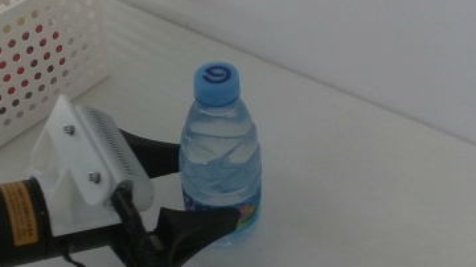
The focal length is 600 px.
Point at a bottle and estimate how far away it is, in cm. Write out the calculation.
Position in the image: (218, 144)
Opposite edges: (180, 154), (259, 154)
Apparent size = 259 − 180 = 79 px
Physical size ≈ 5.9 cm
Depth = focal length × physical size ÷ apparent size = 600 × 5.9 ÷ 79 = 44.8 cm
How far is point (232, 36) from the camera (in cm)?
69.4
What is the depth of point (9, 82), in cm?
56.3
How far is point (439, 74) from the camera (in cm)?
53.5
